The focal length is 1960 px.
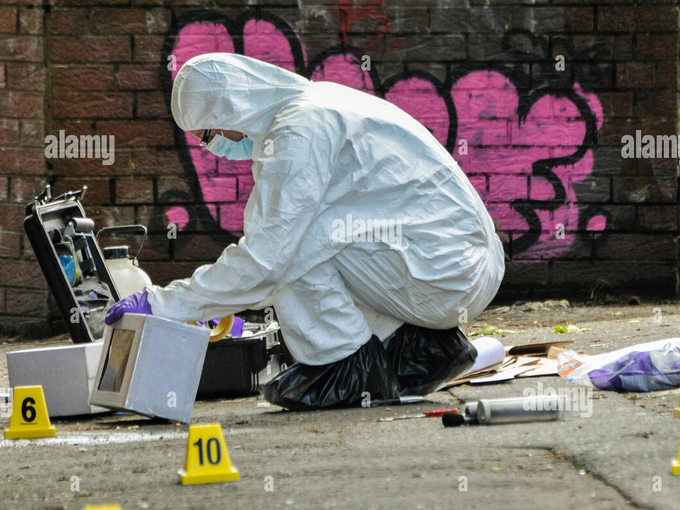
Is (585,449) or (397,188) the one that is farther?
(397,188)

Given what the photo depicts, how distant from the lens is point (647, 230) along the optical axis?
14479mm

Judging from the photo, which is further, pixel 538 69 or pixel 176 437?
pixel 538 69

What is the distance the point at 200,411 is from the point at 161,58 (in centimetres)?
559

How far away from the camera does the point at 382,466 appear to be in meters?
6.18

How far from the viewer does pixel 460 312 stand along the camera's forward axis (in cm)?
834

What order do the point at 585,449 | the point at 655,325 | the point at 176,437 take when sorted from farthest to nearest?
the point at 655,325, the point at 176,437, the point at 585,449

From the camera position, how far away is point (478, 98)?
14.4 metres

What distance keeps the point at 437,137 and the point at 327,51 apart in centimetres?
103

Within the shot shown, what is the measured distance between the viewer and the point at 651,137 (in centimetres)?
1435

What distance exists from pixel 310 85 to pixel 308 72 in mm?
5699

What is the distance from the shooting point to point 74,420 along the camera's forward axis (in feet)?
29.0

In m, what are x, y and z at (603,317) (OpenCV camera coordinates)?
(1.84, 0.43, 13.63)

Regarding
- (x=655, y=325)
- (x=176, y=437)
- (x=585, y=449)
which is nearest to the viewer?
(x=585, y=449)

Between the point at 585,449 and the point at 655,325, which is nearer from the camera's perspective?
the point at 585,449

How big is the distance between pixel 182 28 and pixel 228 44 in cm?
36

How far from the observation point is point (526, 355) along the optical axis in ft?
34.8

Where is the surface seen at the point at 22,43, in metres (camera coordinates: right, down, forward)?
(-2.25, -1.50, 13.94)

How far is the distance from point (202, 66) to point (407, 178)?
1.00 meters

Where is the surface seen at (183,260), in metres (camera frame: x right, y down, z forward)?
(-1.14, 0.04, 14.32)

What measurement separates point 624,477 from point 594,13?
9.10 m

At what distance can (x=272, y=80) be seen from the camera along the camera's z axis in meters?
8.48

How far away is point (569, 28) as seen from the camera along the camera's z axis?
1436cm
